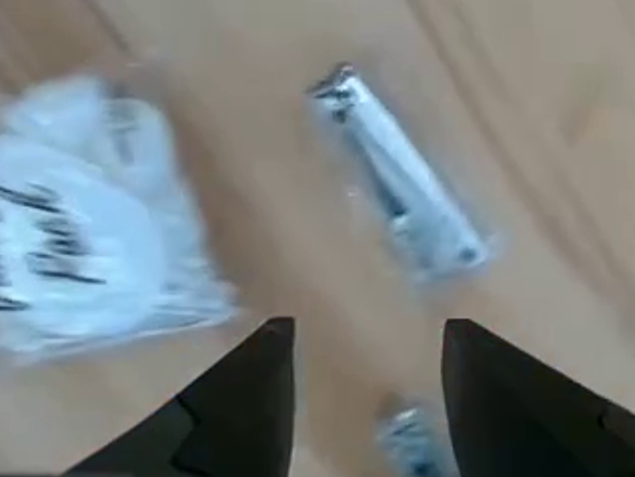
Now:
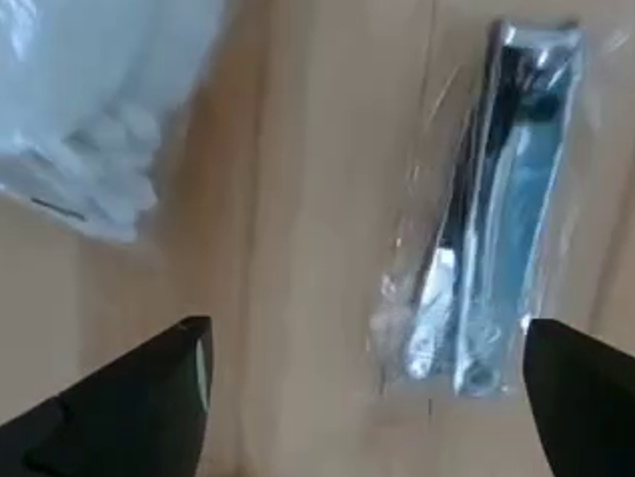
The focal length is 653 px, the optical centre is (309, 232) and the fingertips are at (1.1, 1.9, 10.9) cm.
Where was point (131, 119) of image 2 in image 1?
[186, 263]
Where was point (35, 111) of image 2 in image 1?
[145, 289]
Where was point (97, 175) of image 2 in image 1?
[192, 296]
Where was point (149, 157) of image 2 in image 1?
[210, 271]
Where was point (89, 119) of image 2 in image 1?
[167, 276]
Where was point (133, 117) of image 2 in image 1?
[186, 262]
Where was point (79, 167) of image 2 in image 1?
[181, 298]
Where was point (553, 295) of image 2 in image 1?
[455, 151]
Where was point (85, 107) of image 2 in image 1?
[163, 272]
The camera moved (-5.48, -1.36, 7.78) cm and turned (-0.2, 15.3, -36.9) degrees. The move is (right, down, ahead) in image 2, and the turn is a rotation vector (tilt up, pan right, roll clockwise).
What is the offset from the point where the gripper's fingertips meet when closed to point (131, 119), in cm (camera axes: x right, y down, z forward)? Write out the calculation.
Match in image 1: (186, 263)
Lens distortion: small
Without the rotation = (186, 263) rotated by (0.2, -15.3, 36.9) degrees = (11, 118)
Shift in x = 11 − 131 = -120 px
Pixels from centre = 11 − 309 = -298 px
Depth = (focal length × move right − pixels from centre × move ahead) / shift = (653 × (-5.48) − (-298) × 7.78) / (-120) = (-3578.44 − (-2318.44)) / (-120) = -1260 / (-120) = 10.5 cm
Right of the camera = (x − centre x) × depth / focal length = (131 − 309) × 10.5 / 653 = -2.9 cm
Down from the camera = (y − centre y) × depth / focal length = (119 − 232) × 10.5 / 653 = -1.8 cm
Offset = (right, down, depth) − fingertips = (-2.9, -1.8, 10.5) − (1.1, 1.9, 10.9) = (-4.0, -3.7, -0.4) cm
Would the fingertips close on that exact spot? no
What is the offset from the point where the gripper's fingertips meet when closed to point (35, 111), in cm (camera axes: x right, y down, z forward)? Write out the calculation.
Match in image 1: (145, 289)
Lens distortion: small
Without the rotation = (145, 289) rotated by (0.2, -15.3, 36.9) degrees = (-47, 112)
Shift in x = -47 − 35 = -82 px
Pixels from centre = -47 − 309 = -356 px
Depth = (focal length × move right − pixels from centre × move ahead) / shift = (653 × (-5.48) − (-356) × 7.78) / (-82) = (-3578.44 − (-2769.68)) / (-82) = -808.76 / (-82) = 9.9 cm
Right of the camera = (x − centre x) × depth / focal length = (35 − 309) × 9.9 / 653 = -4.2 cm
Down from the camera = (y − centre y) × depth / focal length = (111 − 232) × 9.9 / 653 = -1.8 cm
Offset = (right, down, depth) − fingertips = (-4.2, -1.8, 9.9) − (1.1, 1.9, 10.9) = (-5.3, -3.7, -1.0) cm
Would the fingertips close on that exact spot? no
